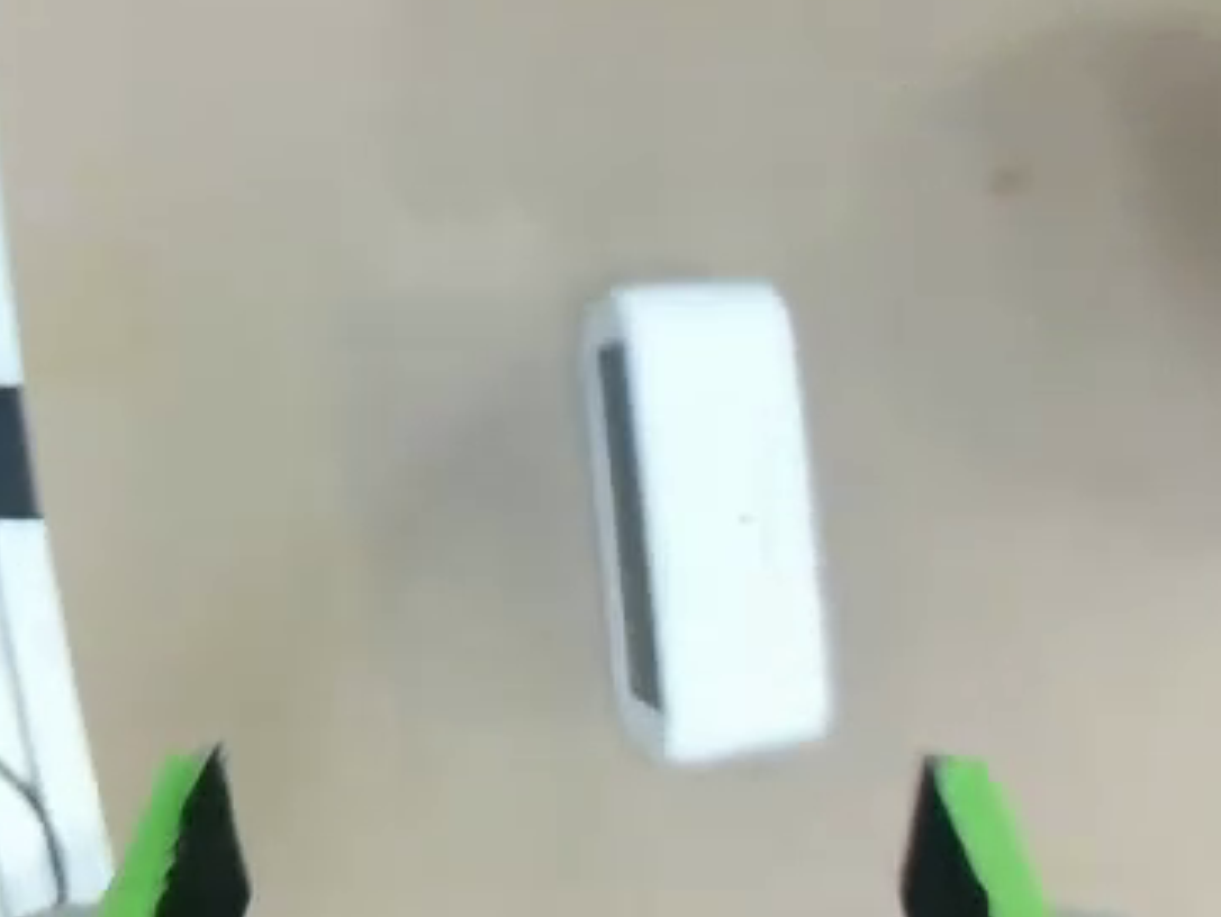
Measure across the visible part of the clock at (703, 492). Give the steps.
Physical size ≈ 13.3 cm
Edge pixels: (680, 283), (732, 755)
Size in the image = √((732 - 680)² + (755 - 283)²) = 475 px
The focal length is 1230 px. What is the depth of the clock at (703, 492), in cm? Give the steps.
Depth = focal length · physical size / size in the image = 1230 · 13.3 / 475 = 34.4 cm
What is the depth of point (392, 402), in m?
0.40
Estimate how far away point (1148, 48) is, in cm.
43.9
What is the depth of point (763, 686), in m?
0.33
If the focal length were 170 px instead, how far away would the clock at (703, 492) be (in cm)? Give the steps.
Depth = focal length · physical size / size in the image = 170 · 13.3 / 475 = 4.8 cm
